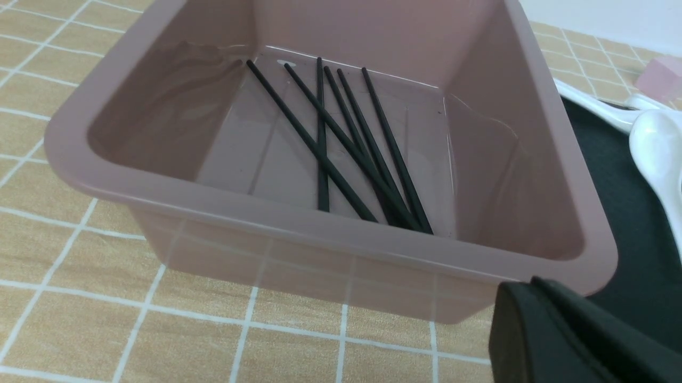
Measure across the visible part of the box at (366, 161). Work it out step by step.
Physical span ≈ 23.0 cm
Edge pixels: (49, 161), (584, 161)
Apparent span = 584 - 49 = 535 px
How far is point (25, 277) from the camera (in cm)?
22.5
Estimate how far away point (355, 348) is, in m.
0.237
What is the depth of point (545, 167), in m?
0.245
